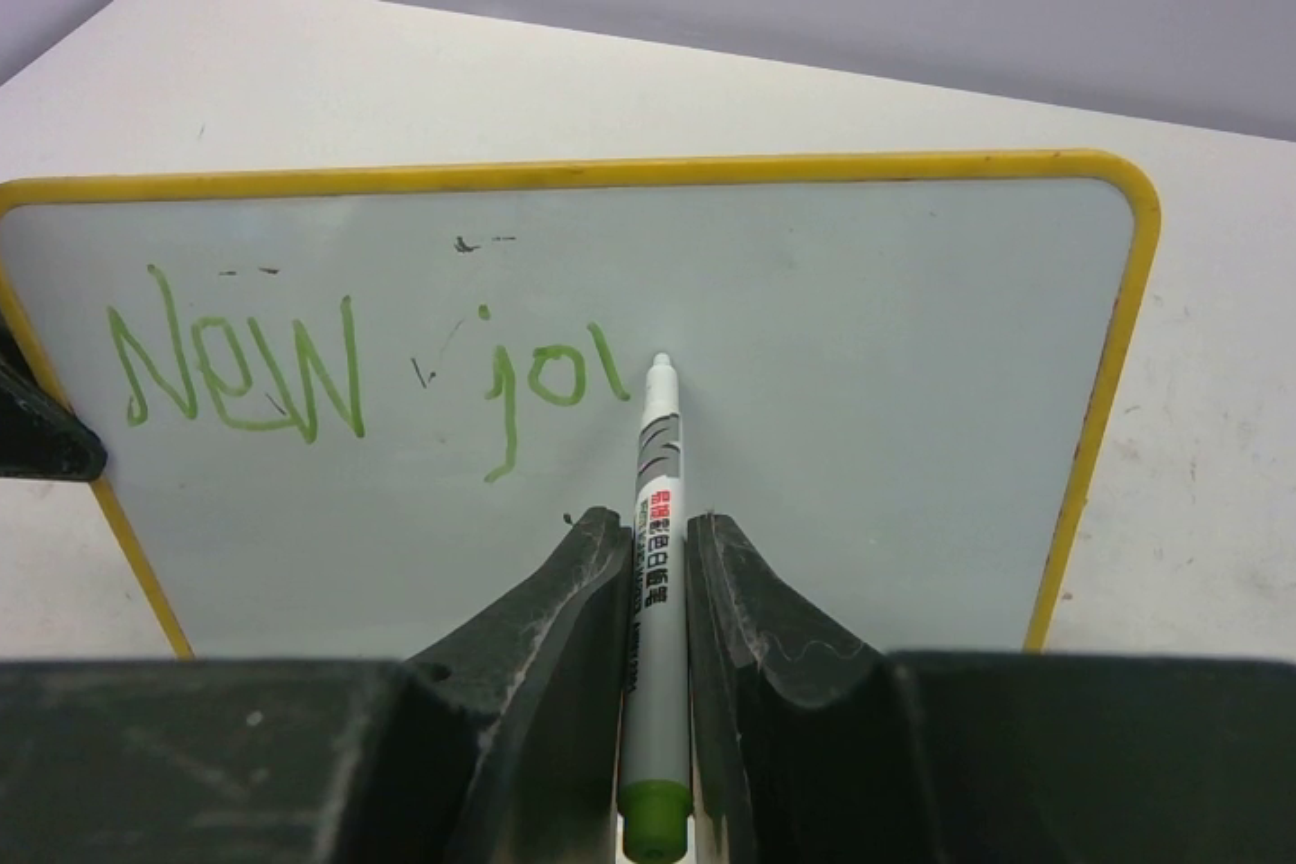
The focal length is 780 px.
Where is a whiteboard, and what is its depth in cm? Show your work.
Position in the image: (395, 324)
Endpoints: (83, 417), (1111, 398)
Apparent size = √((1111 − 83)² + (417 − 398)²) = 1028 px
True size ≈ 29.7 cm
Distance = focal length × true size / apparent size = 780 × 29.7 / 1028 = 22.5 cm
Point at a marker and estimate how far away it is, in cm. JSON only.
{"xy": [654, 800], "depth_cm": 9.3}
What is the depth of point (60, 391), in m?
0.227
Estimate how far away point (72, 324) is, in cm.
21.6
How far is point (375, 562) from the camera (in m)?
0.256
